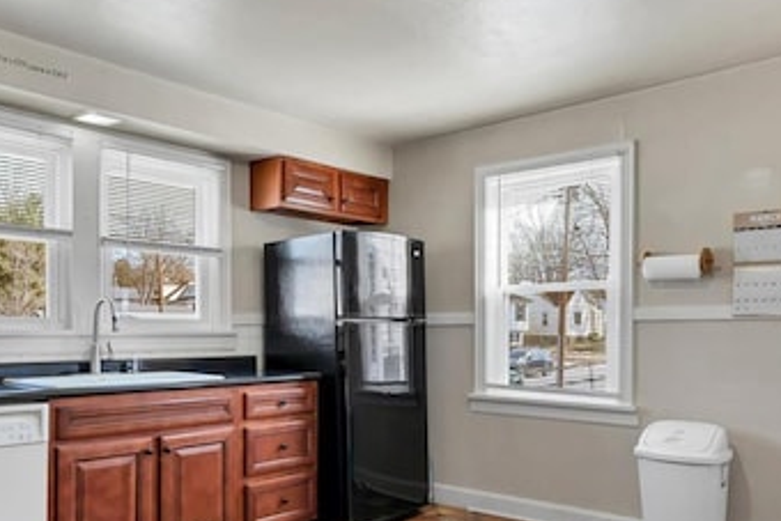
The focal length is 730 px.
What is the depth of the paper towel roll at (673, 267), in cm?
350.6
